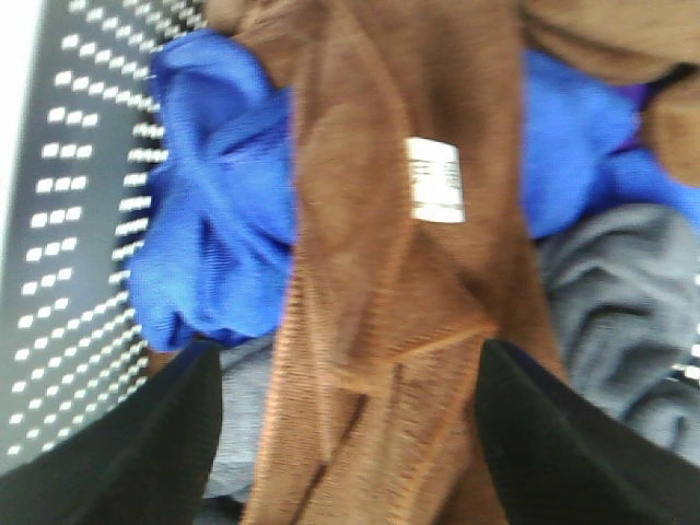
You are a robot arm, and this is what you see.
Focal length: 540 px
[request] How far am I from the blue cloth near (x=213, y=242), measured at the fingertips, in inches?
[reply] 4.5 in
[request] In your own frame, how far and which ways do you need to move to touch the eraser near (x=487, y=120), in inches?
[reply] I'd need a view that shows the eraser, and this one doesn't.
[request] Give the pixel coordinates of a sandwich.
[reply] I can't tell, because I don't see any sandwich.
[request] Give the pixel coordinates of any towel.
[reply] (x=371, y=284)
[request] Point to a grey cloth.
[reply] (x=623, y=296)
